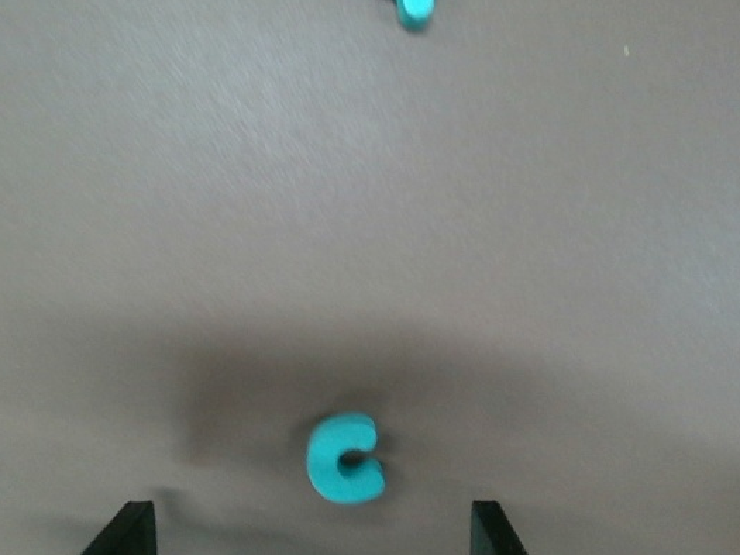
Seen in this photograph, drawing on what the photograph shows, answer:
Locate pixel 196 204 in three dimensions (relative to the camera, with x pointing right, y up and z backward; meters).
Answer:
(-0.048, 0.020, -0.150)

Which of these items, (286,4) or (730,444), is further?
(730,444)

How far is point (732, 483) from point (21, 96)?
0.798 feet

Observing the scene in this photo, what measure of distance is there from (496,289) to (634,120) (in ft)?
0.207

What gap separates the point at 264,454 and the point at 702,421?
0.139m

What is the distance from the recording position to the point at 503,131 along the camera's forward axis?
0.159m

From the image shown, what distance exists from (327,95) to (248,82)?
0.85 inches

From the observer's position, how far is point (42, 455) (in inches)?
5.95

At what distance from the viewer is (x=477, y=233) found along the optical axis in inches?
6.33

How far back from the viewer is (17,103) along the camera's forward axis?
143mm

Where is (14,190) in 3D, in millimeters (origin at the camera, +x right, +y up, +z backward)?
(-96, 23, -144)

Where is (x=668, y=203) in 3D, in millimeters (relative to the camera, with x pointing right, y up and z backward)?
(89, 22, -167)

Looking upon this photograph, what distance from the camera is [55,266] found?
14.7 cm

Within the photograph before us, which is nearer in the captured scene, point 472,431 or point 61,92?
point 61,92

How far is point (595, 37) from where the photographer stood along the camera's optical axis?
160 mm

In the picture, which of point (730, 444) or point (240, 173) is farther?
point (730, 444)

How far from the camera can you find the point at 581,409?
170 millimetres

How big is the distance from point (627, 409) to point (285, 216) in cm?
12.1

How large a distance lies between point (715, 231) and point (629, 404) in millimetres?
59

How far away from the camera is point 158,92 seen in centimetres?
14.7

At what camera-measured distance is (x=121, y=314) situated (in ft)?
0.494
